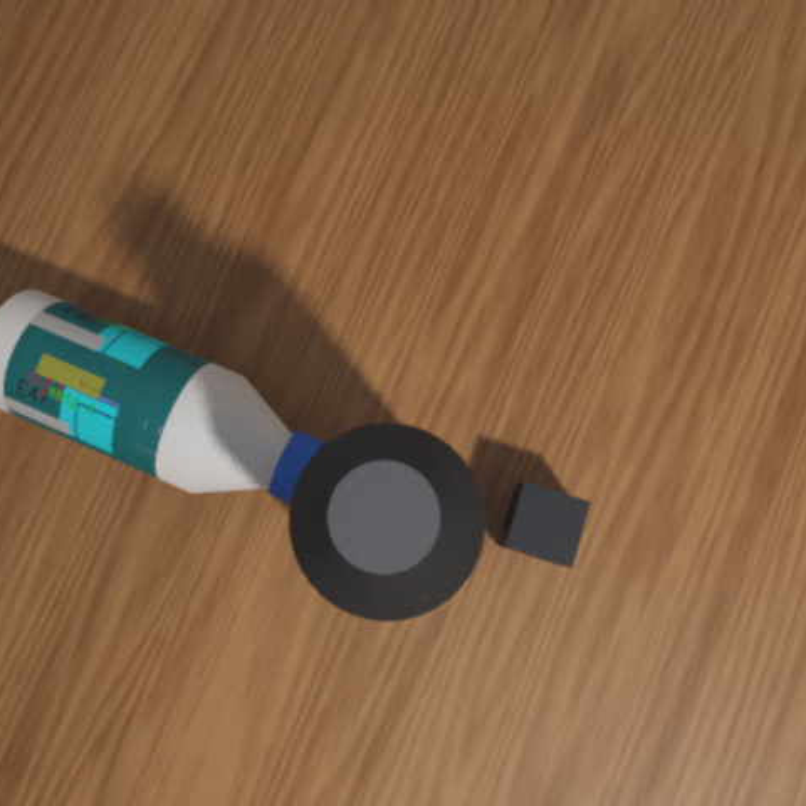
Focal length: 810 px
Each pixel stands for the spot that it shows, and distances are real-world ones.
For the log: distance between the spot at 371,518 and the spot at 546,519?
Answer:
14.6 cm
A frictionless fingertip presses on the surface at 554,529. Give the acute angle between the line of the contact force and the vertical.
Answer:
0°
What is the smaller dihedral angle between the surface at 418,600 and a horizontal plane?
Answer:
59°
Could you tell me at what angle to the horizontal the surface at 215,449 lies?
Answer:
31°
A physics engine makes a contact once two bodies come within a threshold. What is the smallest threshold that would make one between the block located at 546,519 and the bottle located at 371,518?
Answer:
1.7 cm
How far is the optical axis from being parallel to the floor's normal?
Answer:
9°
